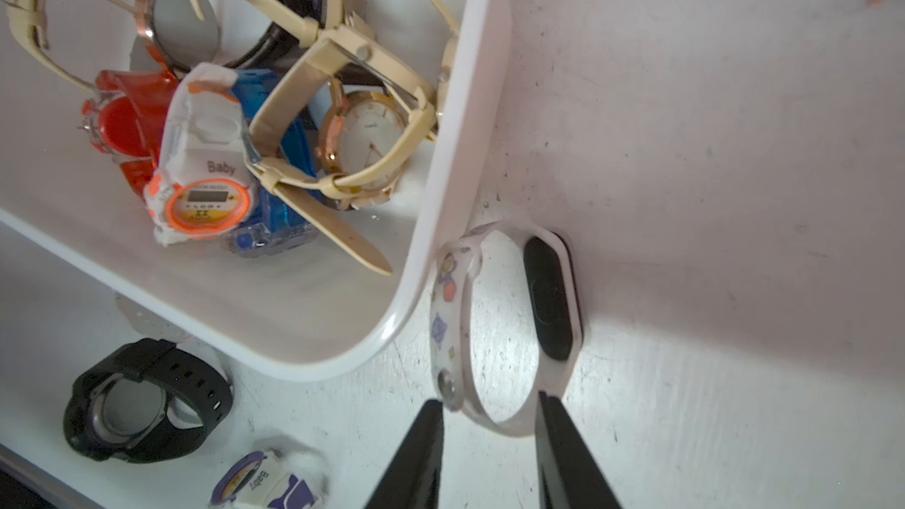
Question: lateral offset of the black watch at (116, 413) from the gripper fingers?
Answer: 21.2 cm to the left

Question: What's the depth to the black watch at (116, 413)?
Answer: 20.2 cm

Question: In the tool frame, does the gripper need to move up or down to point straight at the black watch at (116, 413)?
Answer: down

